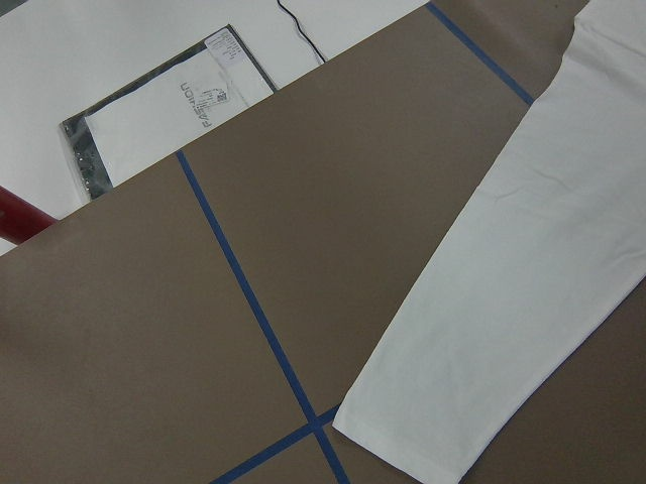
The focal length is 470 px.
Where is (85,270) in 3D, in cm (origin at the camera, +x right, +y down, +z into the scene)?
(-30.0, 3.3, 59.1)

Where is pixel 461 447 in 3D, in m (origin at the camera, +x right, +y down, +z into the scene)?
(0.128, 0.187, 0.434)

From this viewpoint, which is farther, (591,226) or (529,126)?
(529,126)

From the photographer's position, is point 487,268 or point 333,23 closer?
point 487,268

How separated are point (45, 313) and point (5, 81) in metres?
0.607

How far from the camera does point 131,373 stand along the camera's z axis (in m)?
0.527

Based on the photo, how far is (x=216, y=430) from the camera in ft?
1.591

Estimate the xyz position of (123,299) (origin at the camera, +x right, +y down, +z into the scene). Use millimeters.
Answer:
(-240, 67, 565)

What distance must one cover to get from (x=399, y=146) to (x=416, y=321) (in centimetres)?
21.5

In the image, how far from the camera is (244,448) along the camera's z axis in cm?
47.3

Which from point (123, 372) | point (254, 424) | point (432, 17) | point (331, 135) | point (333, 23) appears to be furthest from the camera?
point (333, 23)

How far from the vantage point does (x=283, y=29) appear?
82.8 cm

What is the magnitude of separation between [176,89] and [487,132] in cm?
54.3

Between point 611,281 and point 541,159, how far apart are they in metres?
0.152

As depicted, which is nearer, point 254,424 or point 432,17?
point 254,424

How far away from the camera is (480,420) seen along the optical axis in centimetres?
43.9

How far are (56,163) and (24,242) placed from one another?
0.780ft

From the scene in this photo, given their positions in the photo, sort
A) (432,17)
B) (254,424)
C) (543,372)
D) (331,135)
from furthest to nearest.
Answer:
(432,17) → (331,135) → (254,424) → (543,372)

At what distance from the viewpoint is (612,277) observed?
46.3 centimetres

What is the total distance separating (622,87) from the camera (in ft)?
1.768

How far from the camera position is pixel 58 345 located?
55.9 centimetres

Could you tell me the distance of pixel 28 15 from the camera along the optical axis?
98.9 centimetres

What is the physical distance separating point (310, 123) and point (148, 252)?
262 mm
